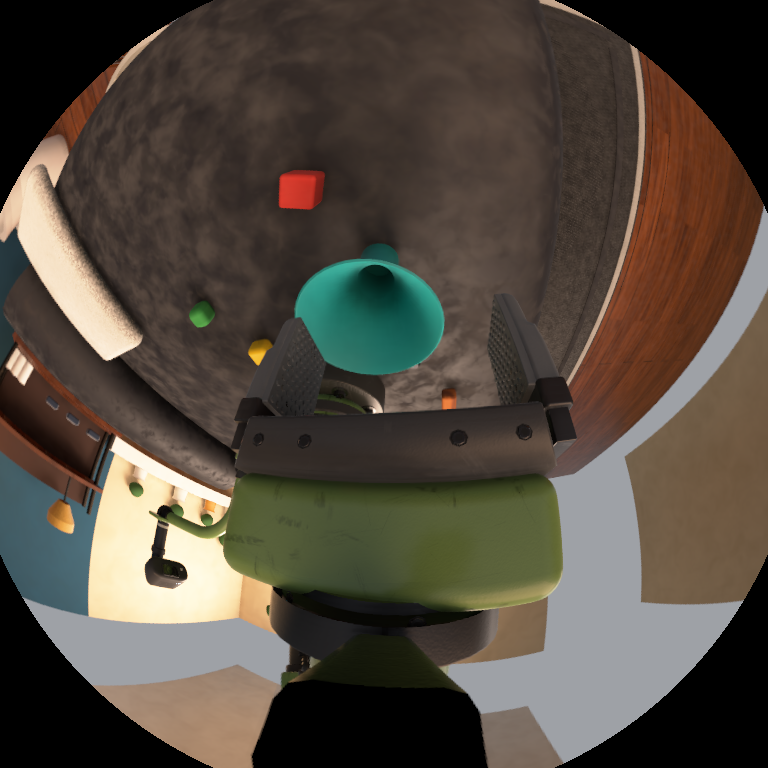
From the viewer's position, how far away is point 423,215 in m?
0.208

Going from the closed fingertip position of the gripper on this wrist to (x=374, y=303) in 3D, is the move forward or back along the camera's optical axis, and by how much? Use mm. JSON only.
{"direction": "forward", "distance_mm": 113}

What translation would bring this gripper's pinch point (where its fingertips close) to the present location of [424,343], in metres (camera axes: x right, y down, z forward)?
(0.026, -0.006, 0.079)

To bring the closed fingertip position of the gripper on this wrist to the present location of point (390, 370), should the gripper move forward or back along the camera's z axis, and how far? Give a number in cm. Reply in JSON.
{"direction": "forward", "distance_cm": 9.9}

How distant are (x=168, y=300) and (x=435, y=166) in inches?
16.58

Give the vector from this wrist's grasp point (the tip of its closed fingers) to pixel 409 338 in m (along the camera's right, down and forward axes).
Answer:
(0.015, -0.013, 0.092)

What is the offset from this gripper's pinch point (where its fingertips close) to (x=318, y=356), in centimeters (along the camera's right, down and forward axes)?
(-4.5, 1.2, 1.4)

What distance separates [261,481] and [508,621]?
4.148 meters

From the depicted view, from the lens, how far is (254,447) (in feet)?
0.237

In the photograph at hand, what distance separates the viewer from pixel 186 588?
188.6 centimetres

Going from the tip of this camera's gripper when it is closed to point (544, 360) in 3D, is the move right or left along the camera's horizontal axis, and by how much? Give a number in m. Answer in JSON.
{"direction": "right", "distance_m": 0.049}

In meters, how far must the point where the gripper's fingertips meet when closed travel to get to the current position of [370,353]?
0.107

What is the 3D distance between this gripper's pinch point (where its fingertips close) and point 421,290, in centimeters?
6.4

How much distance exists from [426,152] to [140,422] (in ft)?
2.836

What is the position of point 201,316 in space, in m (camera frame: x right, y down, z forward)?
(-0.259, -0.096, 0.285)

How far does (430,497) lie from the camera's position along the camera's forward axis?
0.177 ft

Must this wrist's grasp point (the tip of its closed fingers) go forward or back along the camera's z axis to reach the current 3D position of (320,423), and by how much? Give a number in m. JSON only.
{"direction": "back", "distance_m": 0.056}

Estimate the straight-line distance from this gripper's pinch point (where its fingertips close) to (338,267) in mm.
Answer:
66

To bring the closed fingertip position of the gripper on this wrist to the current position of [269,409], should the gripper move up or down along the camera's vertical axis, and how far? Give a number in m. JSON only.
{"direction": "down", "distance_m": 0.038}

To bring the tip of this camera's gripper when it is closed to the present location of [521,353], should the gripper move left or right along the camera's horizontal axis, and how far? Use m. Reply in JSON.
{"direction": "right", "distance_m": 0.042}
